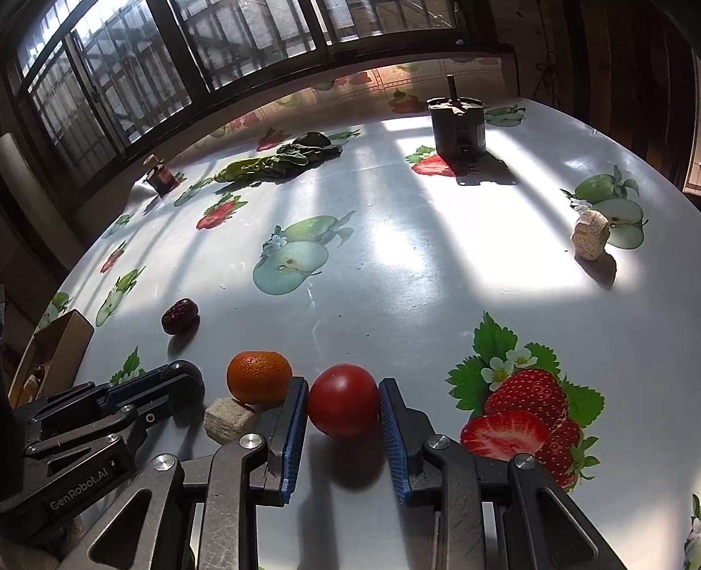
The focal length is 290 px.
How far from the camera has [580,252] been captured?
0.146 metres

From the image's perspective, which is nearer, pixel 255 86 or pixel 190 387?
pixel 190 387

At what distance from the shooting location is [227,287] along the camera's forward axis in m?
0.216

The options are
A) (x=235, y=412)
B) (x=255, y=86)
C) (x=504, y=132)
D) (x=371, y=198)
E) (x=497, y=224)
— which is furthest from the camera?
(x=255, y=86)

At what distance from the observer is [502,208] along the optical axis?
199mm

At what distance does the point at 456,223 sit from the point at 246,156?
45.0 centimetres

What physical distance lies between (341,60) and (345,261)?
1098 mm

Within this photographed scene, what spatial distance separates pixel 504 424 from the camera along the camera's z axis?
0.333ft

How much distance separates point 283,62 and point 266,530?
1424 mm

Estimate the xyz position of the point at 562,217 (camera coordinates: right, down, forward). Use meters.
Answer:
(0.163, -0.056, 0.177)

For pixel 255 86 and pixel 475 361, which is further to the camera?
pixel 255 86

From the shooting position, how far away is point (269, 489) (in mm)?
59

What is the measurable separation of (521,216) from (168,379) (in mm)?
262

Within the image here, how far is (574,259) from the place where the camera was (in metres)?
0.149

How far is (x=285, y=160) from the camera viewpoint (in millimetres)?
334

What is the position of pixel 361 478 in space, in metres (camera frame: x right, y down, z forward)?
(0.005, 0.080, 0.103)

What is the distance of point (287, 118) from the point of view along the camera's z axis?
1.671 feet

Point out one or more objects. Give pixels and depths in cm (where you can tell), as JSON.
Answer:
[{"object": "red tomato", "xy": [344, 402], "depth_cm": 10.2}, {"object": "open cardboard box", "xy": [59, 342]}]
